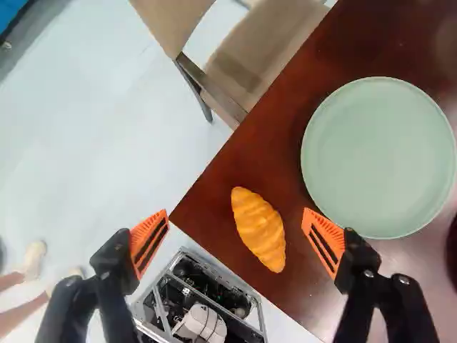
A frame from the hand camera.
### Which way across the photo must the croissant be dragged so that it reaches the pale green plate at (378, 146)? Choose right or left.
(a) left
(b) right
b

### vertically in the picture, does the croissant go down or up to reach the pale green plate at (378, 146)?
(a) down
(b) up
b

### If the gripper fingers can only open to 3.4 centimeters, is the croissant too wide to fit between them?
(a) Yes
(b) No
a

